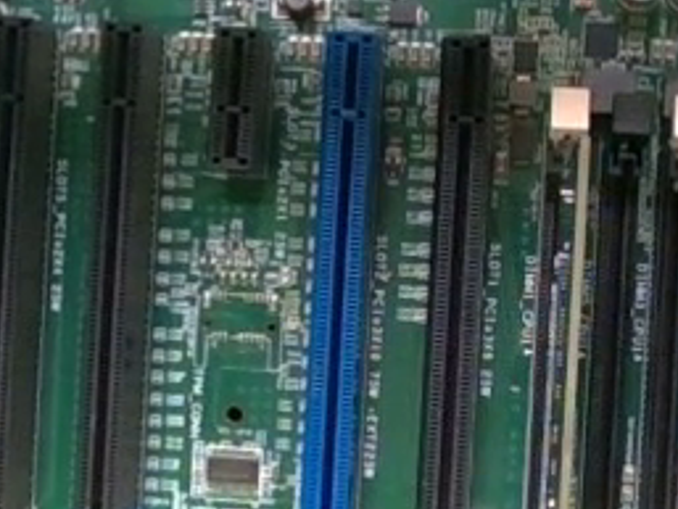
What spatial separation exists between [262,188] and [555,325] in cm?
6.0

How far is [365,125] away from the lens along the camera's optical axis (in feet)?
0.60

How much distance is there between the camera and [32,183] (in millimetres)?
200

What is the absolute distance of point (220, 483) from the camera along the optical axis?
0.641 feet

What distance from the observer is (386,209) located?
0.631 feet

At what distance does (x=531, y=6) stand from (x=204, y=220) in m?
0.07

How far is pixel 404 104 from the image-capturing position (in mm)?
193

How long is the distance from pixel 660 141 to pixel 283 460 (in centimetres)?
9.0

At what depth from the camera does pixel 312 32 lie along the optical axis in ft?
0.64

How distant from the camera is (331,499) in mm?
186

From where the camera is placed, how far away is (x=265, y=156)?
19.3 centimetres

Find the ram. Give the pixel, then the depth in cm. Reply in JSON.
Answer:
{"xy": [552, 420], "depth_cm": 18.5}

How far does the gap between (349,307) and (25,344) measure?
0.06 meters

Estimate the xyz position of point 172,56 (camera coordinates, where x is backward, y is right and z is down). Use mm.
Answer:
(-199, -30, -37)

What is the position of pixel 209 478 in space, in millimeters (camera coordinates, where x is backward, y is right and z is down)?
(-196, -23, 42)
